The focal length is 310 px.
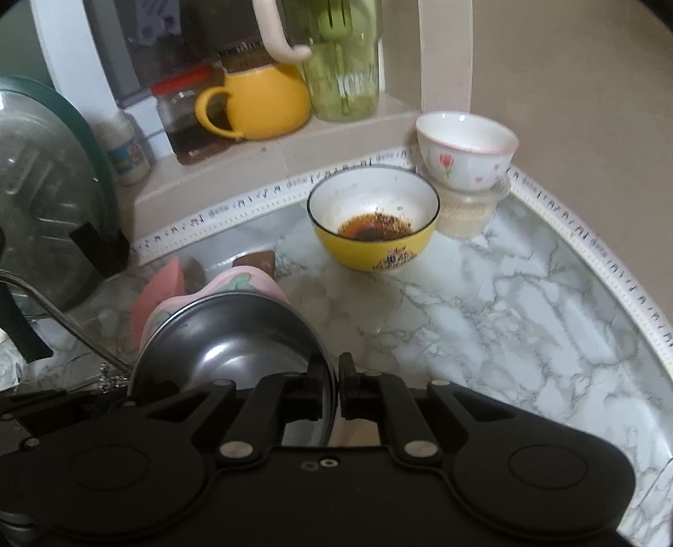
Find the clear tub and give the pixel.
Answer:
[467,206]

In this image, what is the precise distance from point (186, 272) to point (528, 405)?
386mm

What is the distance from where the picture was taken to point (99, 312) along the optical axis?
1.114 feet

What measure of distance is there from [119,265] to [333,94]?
0.30 metres

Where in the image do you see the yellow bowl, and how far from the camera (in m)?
(374, 219), 0.357 m

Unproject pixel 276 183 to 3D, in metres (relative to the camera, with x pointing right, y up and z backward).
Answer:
(-0.060, 0.115, -0.336)

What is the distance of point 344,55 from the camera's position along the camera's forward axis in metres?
0.27

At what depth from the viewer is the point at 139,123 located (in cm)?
29.6

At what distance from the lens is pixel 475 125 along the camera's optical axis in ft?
0.98

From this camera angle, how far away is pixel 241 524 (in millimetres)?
37

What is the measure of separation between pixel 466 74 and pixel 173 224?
397 millimetres

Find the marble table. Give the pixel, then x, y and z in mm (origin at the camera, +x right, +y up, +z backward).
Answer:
[505, 320], at (172, -34, -274)

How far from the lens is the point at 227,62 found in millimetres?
247

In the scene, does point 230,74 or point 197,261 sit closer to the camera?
point 230,74

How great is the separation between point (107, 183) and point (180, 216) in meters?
0.10

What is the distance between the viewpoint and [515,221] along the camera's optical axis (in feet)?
1.08

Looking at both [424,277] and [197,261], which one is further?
[197,261]

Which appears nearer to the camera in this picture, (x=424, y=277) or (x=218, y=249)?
(x=424, y=277)

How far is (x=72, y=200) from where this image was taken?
229mm

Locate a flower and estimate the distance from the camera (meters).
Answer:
(446, 162), 0.269 meters

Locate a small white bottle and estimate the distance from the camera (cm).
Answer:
(126,147), 27.6 cm

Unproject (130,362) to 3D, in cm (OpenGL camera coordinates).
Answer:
(-22.7, -8.7, -29.8)
